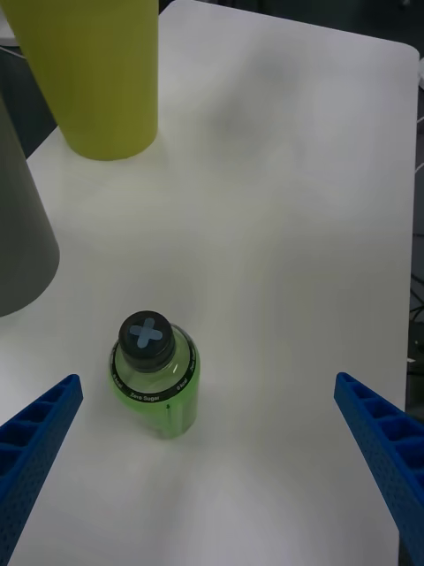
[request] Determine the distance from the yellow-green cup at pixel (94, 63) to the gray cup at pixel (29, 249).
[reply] ~239 millimetres
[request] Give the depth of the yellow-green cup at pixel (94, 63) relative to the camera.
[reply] ~415 millimetres
